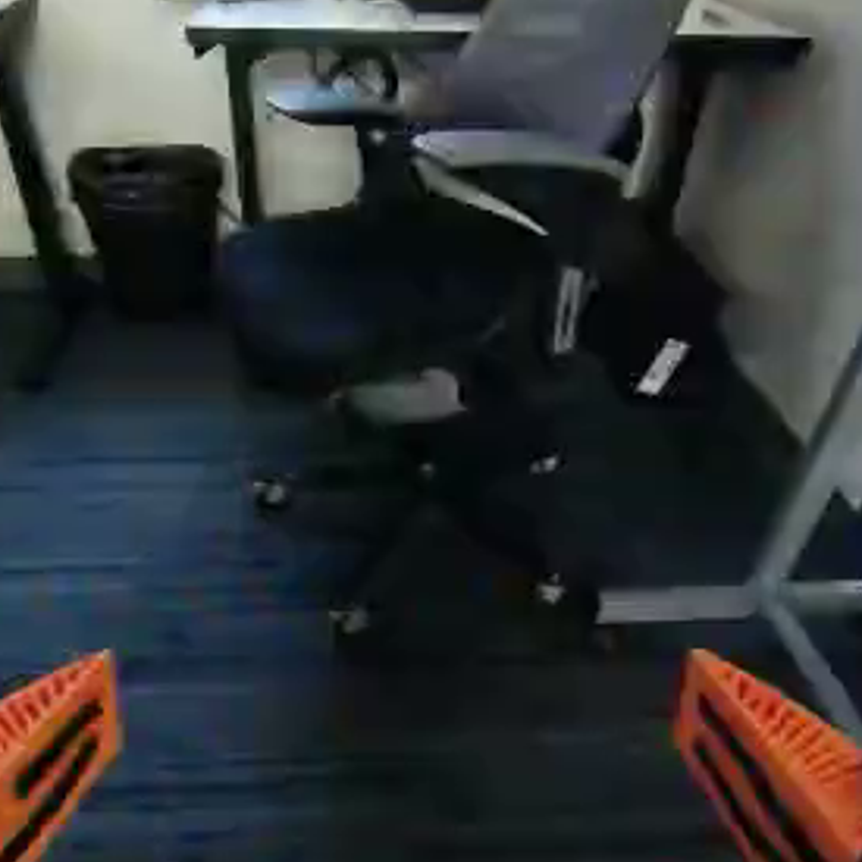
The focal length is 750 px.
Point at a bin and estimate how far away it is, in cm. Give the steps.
Location: (152, 217)
Endpoints: (145, 145), (145, 321)
Apparent size = 321 - 145 = 176 px
True size ≈ 46.1 cm
Distance from the camera = focal length · true size / apparent size = 750 · 46.1 / 176 = 196.4 cm
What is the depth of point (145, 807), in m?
1.056
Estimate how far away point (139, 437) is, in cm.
172.5
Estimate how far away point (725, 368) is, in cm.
190.6
